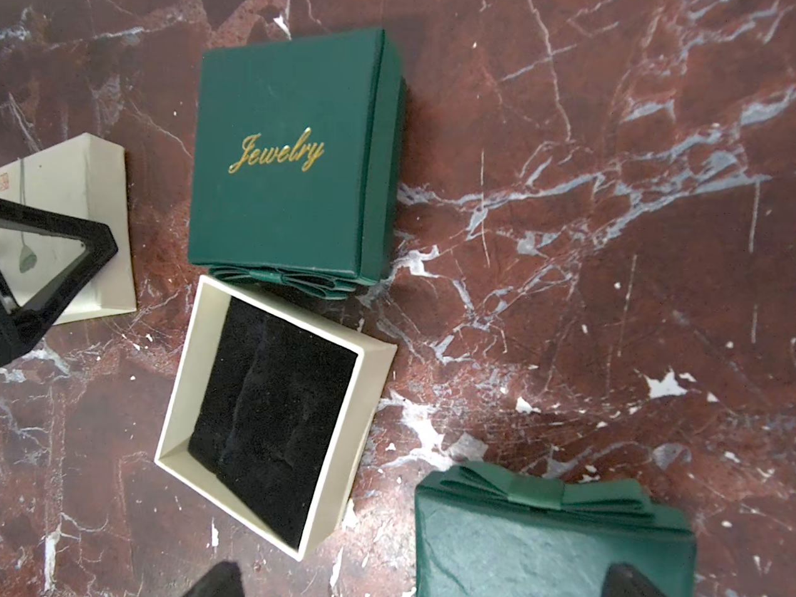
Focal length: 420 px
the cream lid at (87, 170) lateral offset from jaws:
17.7 cm left
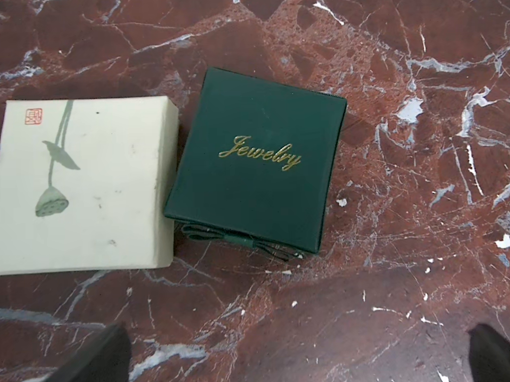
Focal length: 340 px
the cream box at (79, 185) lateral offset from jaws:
11.7 cm left
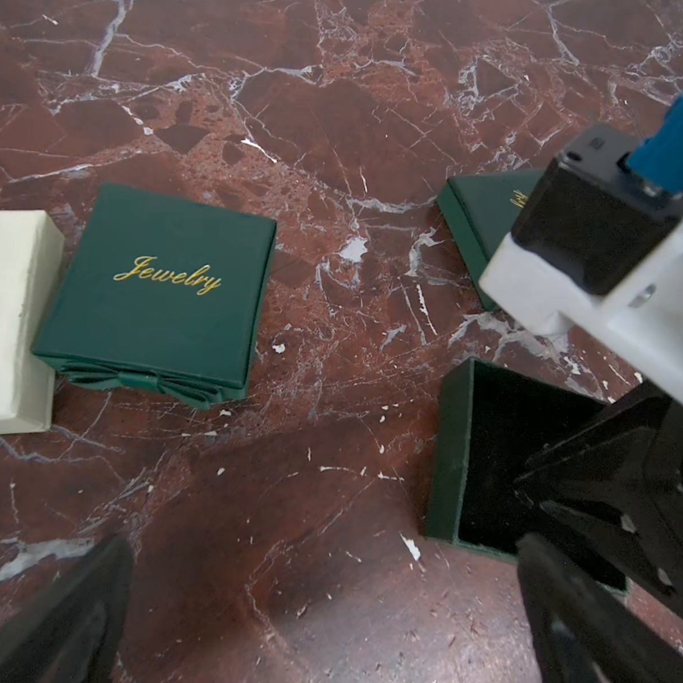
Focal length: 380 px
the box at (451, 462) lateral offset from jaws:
5.7 cm right
